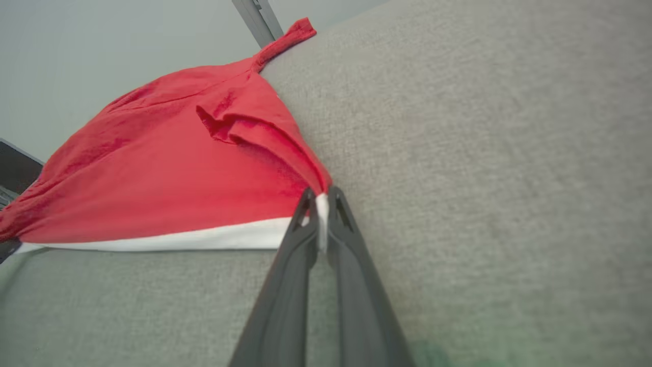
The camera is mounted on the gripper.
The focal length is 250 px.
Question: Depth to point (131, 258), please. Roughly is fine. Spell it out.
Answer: Fourteen centimetres.

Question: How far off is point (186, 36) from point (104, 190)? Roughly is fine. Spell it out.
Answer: Forty-eight centimetres.

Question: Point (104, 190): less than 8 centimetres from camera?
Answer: No.

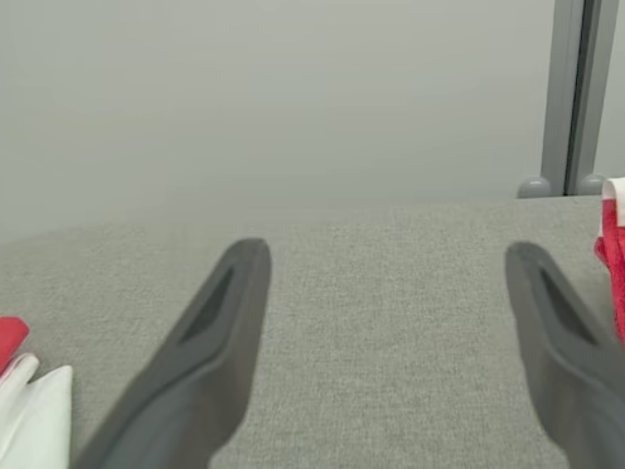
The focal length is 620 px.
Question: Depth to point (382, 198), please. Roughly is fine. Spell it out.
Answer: Seventy-four centimetres.

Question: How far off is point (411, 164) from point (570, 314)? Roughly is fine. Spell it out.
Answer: Sixty-three centimetres.

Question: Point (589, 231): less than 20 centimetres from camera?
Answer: No.

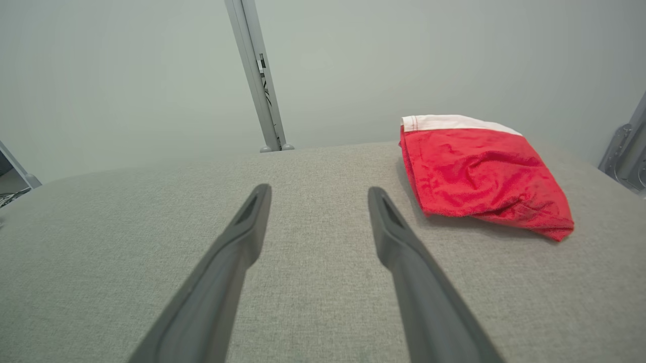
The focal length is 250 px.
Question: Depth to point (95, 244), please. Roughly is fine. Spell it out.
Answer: Twenty-nine centimetres.

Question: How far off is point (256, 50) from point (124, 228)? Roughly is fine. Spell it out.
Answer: Fifty centimetres.

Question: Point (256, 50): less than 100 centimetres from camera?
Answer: Yes.

